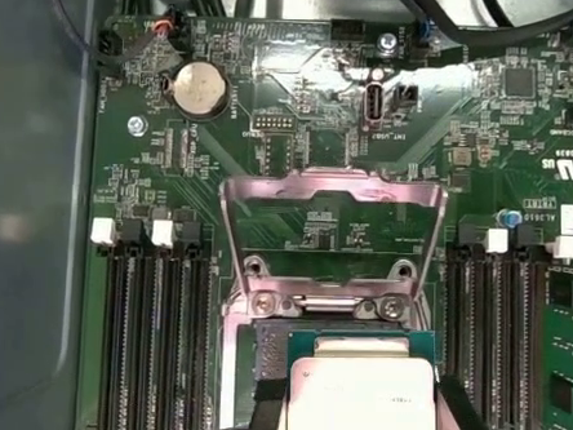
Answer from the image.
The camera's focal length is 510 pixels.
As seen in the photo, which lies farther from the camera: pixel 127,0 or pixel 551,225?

pixel 127,0

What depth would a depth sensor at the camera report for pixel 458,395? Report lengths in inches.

approximately 5.4 inches

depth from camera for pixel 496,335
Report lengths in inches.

approximately 7.2 inches

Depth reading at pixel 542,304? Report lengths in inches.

approximately 7.0 inches

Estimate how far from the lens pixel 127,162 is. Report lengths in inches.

approximately 7.8 inches

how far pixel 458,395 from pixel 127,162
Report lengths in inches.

approximately 5.5 inches

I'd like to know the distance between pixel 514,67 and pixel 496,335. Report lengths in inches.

approximately 4.0 inches

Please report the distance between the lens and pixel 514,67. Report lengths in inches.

approximately 7.4 inches

